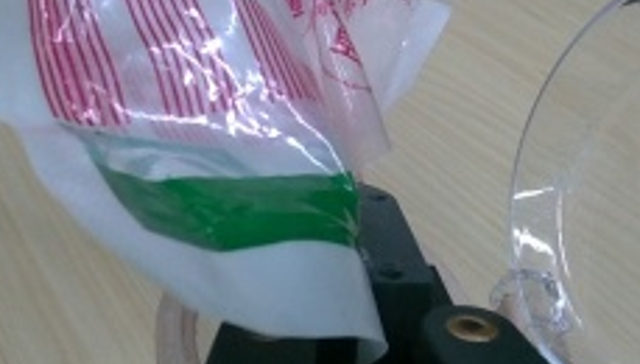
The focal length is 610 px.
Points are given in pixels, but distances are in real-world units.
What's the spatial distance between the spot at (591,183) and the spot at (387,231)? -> The distance is about 7.2 cm.
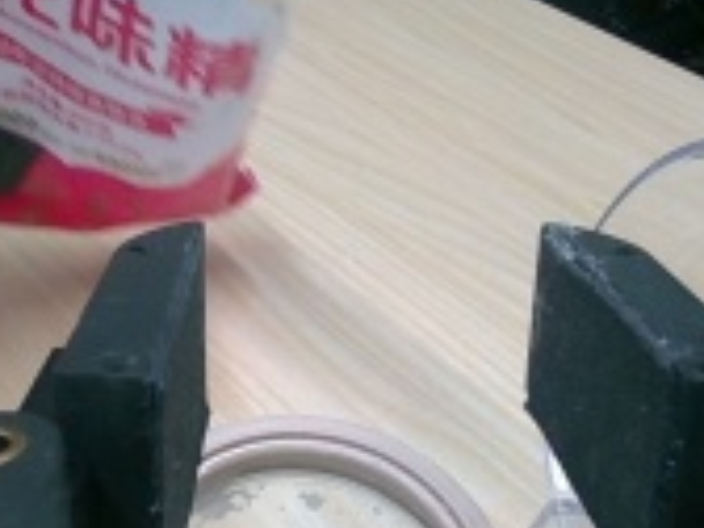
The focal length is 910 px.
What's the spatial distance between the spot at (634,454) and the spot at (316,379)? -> The distance is about 25.4 cm.
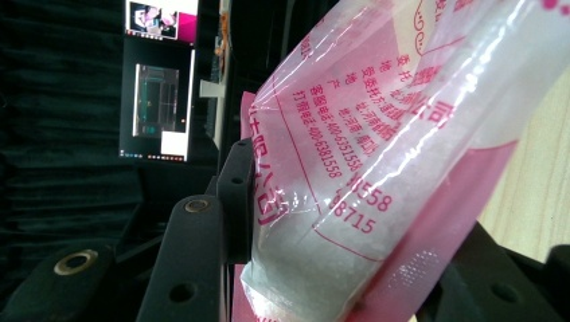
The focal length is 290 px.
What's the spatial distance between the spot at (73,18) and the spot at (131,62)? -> The distance is about 47.2 cm.
